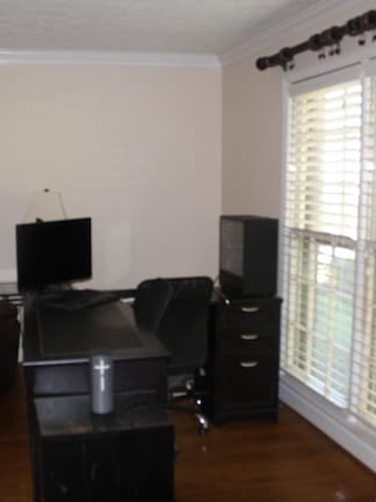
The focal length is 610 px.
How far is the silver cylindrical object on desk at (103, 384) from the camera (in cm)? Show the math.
Edges: (101, 354), (103, 415)
True size ≈ 23.5 cm
Size in pixels = √((103 − 101)² + (415 − 354)²) = 61 px
Distance from the camera = focal length × true size ÷ size in pixels = 610 × 23.5 ÷ 61 = 235.0 cm
